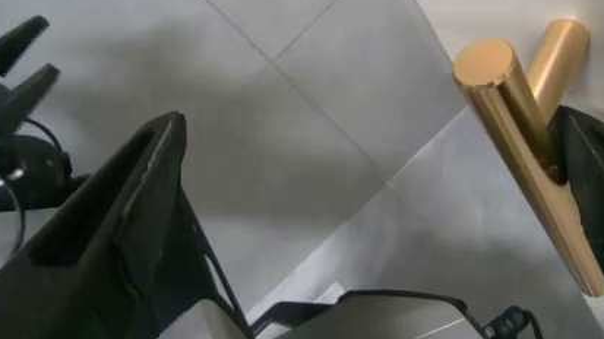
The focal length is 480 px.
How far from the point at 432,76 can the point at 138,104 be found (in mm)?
452

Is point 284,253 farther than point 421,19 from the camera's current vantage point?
Yes

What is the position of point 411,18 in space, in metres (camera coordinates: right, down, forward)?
(0.161, -0.221, 0.676)

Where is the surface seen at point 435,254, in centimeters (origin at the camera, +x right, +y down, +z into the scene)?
(22.9, 14.6, 81.8)

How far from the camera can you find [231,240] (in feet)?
2.853

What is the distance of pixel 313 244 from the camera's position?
0.955m

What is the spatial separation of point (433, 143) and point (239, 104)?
0.391m

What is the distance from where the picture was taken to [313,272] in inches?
38.34

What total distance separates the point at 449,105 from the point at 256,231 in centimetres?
41.1

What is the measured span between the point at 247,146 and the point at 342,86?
17.2 centimetres

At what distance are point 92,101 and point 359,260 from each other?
0.545 meters

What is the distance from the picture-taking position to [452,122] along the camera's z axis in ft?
2.816

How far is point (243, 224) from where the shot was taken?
85.2 centimetres

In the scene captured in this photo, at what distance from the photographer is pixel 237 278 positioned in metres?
0.951

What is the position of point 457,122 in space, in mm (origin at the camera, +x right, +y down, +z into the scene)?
(287, -88, 862)

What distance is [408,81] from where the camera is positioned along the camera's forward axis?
0.758 m

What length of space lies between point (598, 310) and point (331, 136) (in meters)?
0.457

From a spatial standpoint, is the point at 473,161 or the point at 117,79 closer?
the point at 117,79

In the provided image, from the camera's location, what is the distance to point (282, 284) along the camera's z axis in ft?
3.335

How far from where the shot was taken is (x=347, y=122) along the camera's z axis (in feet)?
2.546
